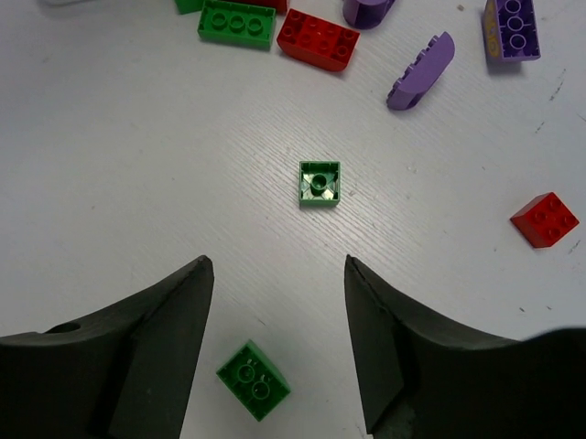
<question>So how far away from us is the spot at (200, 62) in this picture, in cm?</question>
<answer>31.6cm.</answer>
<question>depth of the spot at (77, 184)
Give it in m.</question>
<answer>0.305m.</answer>
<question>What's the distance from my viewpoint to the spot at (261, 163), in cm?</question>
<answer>30.4cm.</answer>
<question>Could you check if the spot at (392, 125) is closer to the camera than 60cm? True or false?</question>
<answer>True.</answer>
